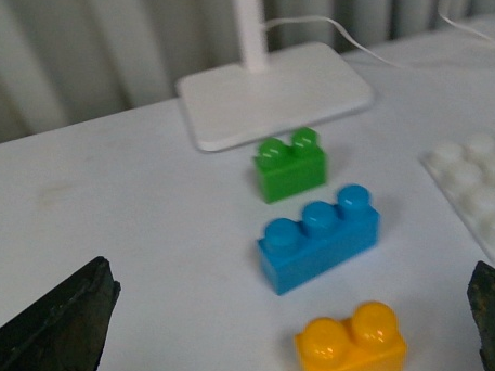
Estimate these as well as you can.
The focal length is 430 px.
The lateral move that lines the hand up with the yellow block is 5 centimetres right.
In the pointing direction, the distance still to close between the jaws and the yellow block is 9 centimetres.
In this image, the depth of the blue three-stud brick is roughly 31 centimetres.
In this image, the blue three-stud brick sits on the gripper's right.
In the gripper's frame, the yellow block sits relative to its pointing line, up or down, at 14 centimetres down.
